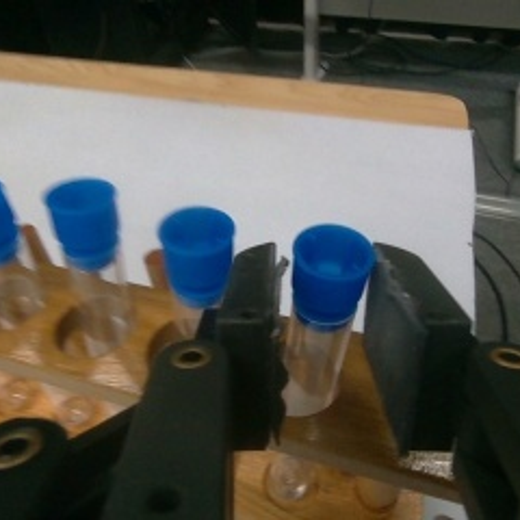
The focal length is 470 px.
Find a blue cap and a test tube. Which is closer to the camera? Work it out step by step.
Blue cap: pixel (81, 198), depth ≈ 11.5 cm
Test tube: pixel (196, 228), depth ≈ 9.1 cm
Compare the depths: 9.1 < 11.5
Closer: test tube
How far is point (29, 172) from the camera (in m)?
0.338
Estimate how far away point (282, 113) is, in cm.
38.3
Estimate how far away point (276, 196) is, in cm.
30.9
